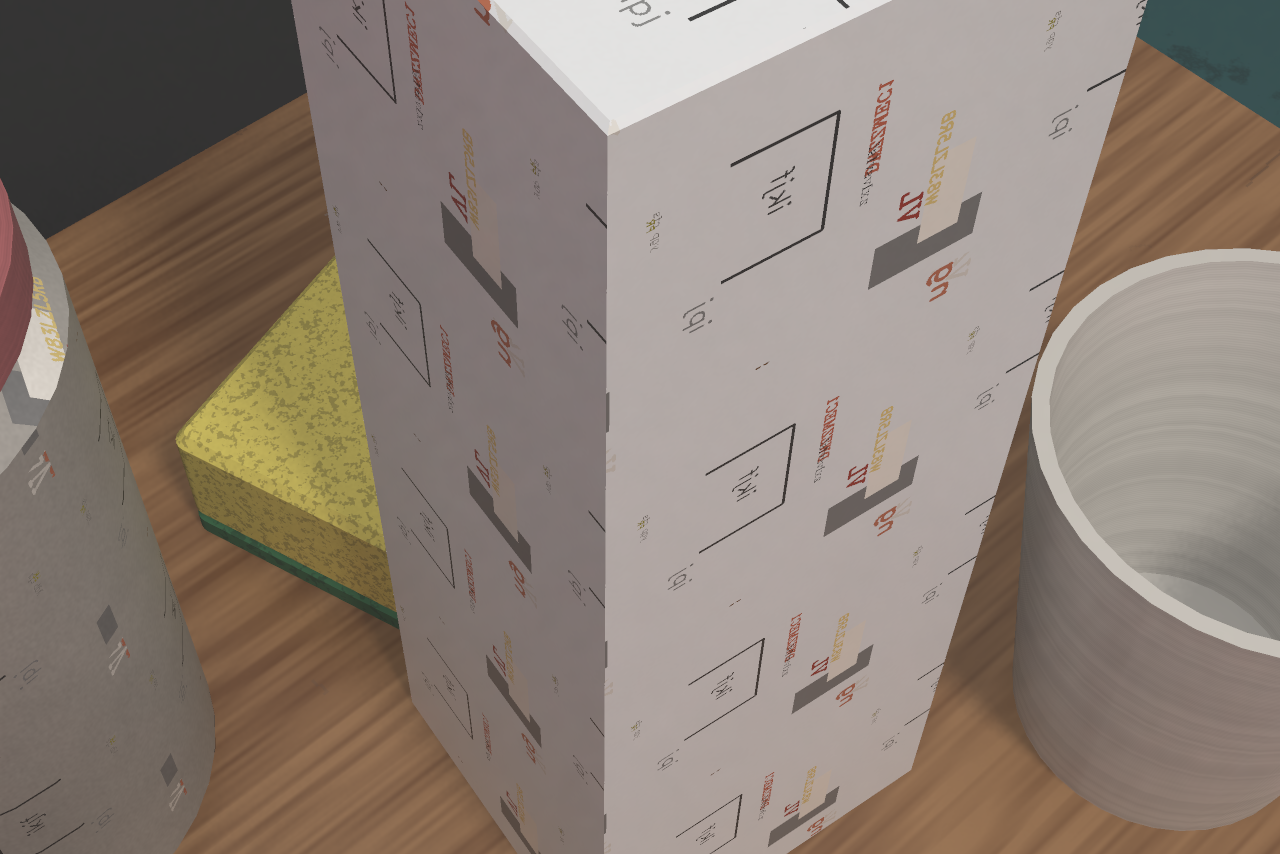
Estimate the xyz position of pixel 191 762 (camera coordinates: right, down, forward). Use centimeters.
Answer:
(-8.3, 6.2, 34.0)

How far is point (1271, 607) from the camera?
1.232ft

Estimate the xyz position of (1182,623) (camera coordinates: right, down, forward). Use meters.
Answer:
(0.084, 0.030, 0.283)

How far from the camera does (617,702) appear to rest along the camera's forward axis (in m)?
0.254

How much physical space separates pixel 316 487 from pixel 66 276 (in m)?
0.115

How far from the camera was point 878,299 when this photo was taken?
0.217 meters

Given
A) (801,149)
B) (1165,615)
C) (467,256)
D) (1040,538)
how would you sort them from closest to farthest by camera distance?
(801,149), (467,256), (1165,615), (1040,538)

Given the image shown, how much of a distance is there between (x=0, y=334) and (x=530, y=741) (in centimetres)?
10.8

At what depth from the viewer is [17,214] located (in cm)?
27.1

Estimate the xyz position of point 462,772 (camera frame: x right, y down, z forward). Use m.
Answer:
(-0.035, 0.068, 0.359)

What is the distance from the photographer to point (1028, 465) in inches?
12.45

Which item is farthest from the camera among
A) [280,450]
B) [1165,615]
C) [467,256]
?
[280,450]

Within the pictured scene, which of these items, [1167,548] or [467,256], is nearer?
[467,256]

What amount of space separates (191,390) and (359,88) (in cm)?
21.3

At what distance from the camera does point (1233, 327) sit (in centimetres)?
33.8

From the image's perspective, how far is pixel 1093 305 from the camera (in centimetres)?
32.0

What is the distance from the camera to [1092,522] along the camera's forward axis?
0.370m

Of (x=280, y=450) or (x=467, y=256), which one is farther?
(x=280, y=450)

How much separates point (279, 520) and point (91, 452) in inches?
3.98

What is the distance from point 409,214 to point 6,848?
14.4cm

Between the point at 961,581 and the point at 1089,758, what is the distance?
0.207 ft

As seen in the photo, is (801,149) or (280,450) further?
(280,450)

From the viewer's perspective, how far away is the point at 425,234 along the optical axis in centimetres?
22.2
